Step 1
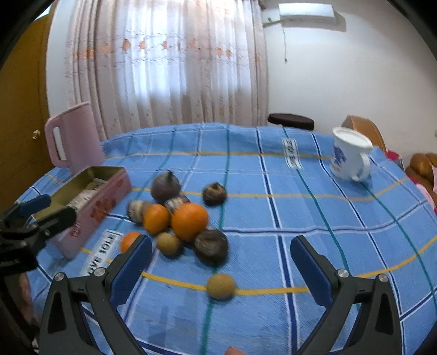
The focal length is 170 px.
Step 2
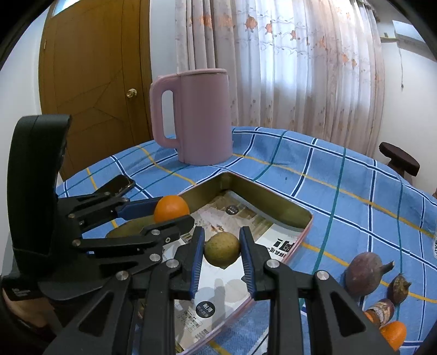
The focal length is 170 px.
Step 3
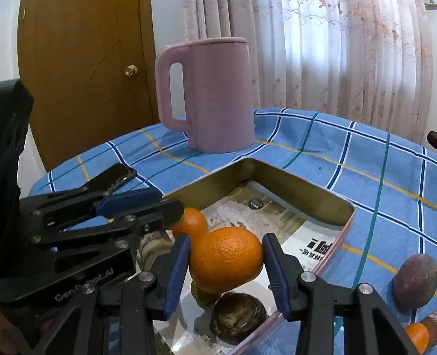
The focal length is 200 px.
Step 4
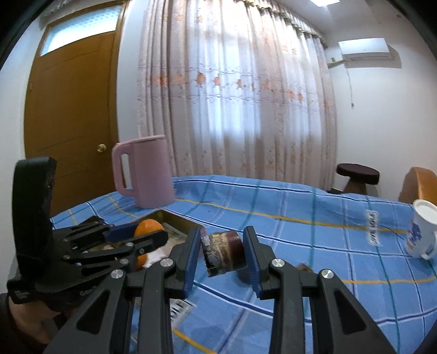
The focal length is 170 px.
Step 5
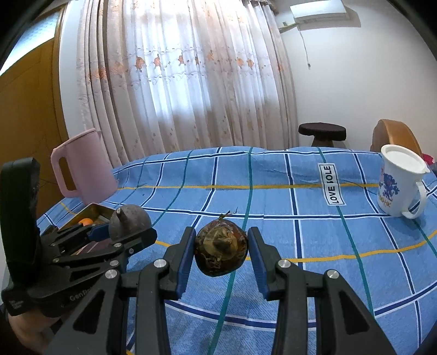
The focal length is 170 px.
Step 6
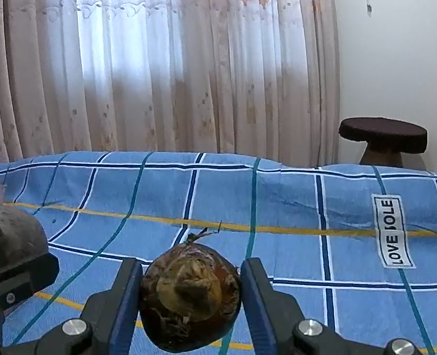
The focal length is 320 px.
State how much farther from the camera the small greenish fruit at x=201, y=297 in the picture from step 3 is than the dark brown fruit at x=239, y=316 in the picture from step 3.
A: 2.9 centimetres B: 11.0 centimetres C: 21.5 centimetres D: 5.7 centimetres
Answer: A
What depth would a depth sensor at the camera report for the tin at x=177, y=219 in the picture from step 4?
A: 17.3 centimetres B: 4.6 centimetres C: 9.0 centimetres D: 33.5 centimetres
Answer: D
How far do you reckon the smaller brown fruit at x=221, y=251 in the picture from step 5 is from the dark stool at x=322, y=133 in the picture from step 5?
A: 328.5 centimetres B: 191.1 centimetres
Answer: B
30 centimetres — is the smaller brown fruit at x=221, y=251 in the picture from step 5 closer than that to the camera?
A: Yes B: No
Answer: A
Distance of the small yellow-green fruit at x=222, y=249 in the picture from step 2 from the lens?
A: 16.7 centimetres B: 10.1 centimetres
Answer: B
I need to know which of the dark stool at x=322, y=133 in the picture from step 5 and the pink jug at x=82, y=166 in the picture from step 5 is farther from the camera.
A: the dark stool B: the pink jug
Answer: A
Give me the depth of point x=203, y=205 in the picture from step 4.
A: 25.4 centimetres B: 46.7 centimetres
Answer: B
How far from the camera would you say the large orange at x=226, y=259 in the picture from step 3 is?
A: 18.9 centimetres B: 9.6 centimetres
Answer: B
